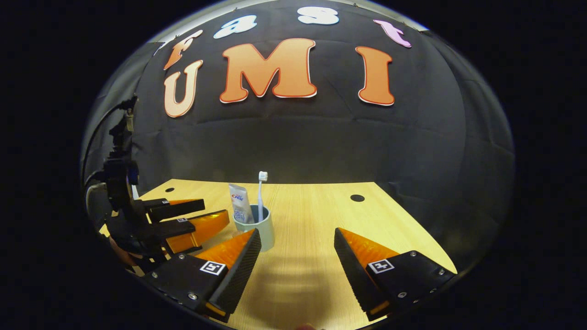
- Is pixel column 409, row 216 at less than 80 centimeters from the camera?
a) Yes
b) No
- a)
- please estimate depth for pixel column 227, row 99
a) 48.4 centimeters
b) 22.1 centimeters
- a)
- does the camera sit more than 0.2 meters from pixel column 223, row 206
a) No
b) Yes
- b)
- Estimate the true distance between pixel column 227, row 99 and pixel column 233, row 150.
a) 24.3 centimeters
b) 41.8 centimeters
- a)
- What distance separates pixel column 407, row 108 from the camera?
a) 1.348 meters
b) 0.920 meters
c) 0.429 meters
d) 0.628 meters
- c)
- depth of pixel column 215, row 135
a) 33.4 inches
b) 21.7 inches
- b)
